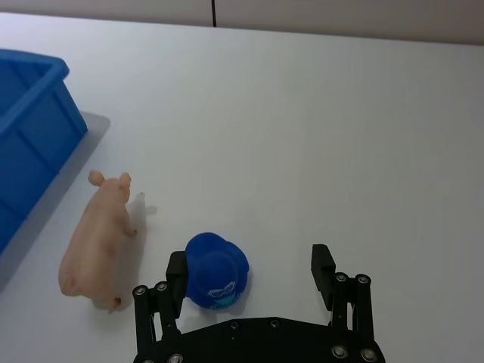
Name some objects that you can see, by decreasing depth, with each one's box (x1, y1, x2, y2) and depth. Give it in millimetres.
blue plastic bin: [0, 50, 87, 254]; 237 mm
blue rubber duck: [185, 232, 250, 309]; 184 mm
pink toy pig: [58, 171, 137, 310]; 170 mm

